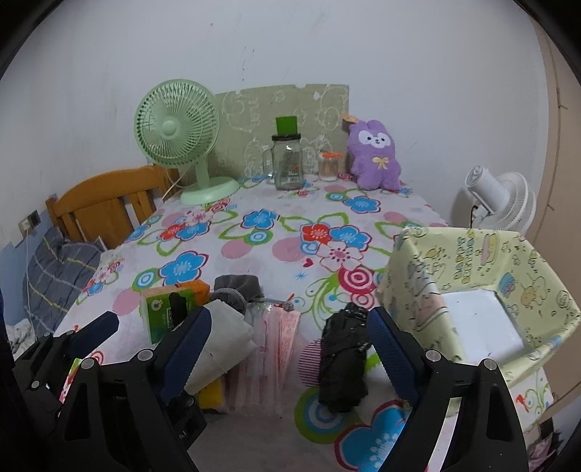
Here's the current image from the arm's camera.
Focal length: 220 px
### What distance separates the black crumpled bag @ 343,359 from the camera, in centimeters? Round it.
16 centimeters.

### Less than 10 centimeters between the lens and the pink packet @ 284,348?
no

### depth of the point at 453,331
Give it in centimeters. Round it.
I'd say 10 centimeters.

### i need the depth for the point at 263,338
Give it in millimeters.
It's roughly 192 millimeters from the lens.

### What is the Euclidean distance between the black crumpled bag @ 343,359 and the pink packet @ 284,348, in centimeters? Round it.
6 centimeters

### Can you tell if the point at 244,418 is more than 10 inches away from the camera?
no

